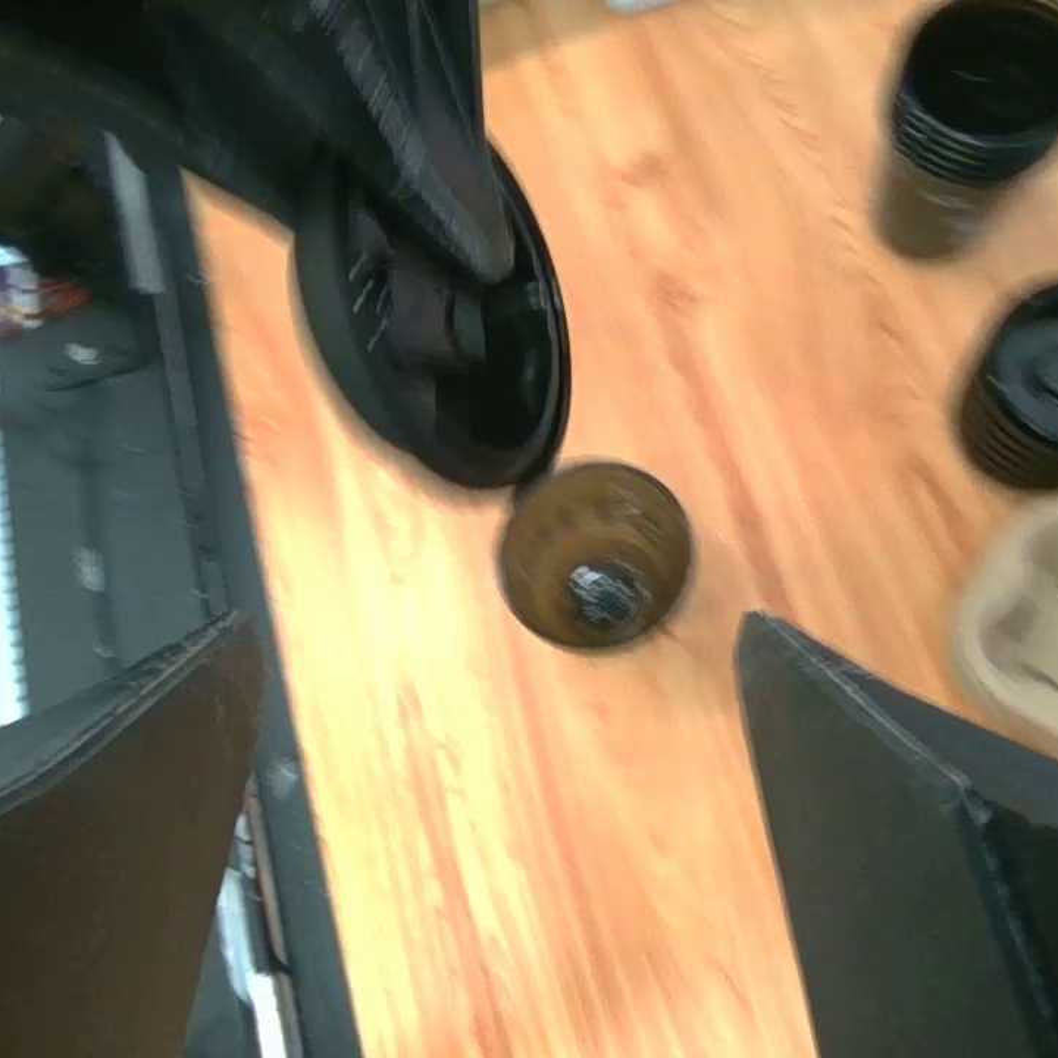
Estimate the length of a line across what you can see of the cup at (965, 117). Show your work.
Physical size ≈ 7.8 cm
Opposite edges: (898, 77), (1038, 161)
Apparent size = √((1038 - 898)² + (161 - 77)²) = 163 px
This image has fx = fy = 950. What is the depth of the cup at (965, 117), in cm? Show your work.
Distance from the camera = focal length × physical size / apparent size = 950 × 7.8 / 163 = 45.5 cm
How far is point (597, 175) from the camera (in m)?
0.588
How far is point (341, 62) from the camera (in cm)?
15.1
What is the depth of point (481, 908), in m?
0.478
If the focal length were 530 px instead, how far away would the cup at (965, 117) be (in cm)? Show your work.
Distance from the camera = focal length × physical size / apparent size = 530 × 7.8 / 163 = 25.4 cm
